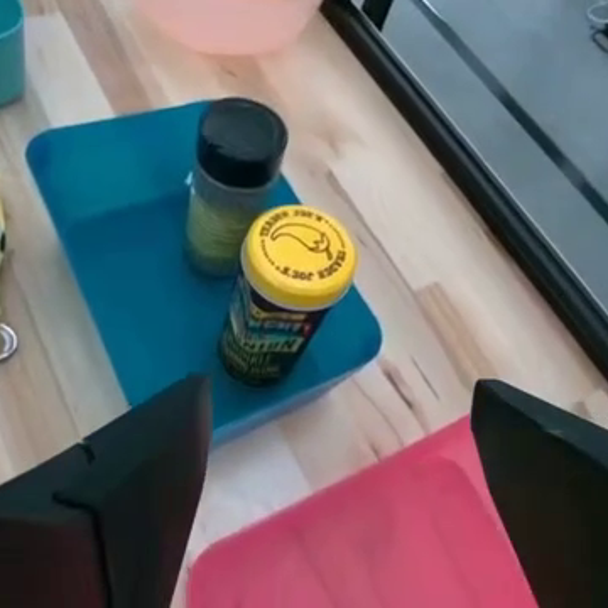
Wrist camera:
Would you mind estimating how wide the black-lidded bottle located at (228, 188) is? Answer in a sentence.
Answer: I'd put it at 4.3 cm.
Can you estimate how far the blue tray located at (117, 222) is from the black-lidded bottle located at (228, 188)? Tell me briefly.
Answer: Approximately 11.0 cm.
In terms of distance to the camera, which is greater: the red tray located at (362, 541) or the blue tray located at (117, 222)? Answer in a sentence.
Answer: The blue tray is more distant.
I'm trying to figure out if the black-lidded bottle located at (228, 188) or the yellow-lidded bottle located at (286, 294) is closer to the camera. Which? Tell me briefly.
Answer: The yellow-lidded bottle, it seems.
